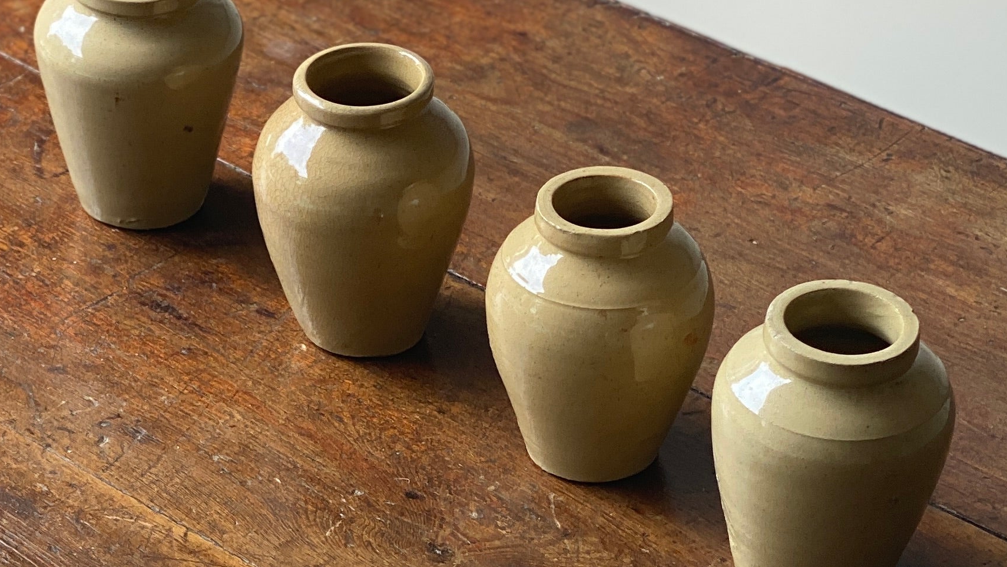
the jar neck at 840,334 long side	0.2ft
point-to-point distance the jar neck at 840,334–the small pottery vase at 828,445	0.2ft
